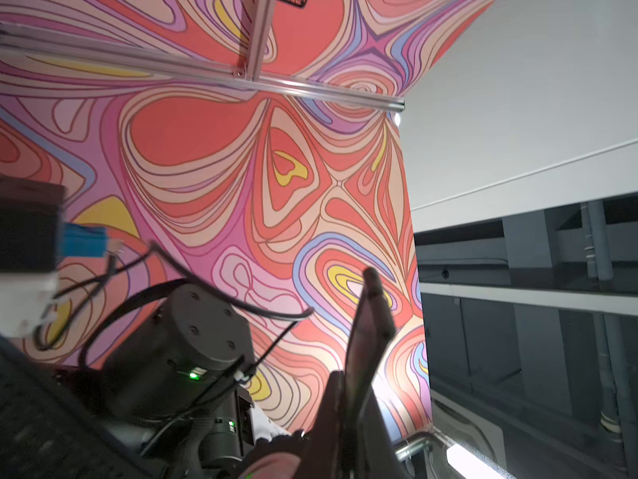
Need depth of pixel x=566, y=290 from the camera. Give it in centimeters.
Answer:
Close to 136.3 centimeters.
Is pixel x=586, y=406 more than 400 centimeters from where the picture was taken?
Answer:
No.
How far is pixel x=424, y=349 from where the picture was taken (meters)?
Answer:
About 0.839 meters from the camera.
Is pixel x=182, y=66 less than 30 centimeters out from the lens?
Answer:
No.
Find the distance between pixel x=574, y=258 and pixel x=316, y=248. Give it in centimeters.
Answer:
Somewhere around 189.7 centimeters.
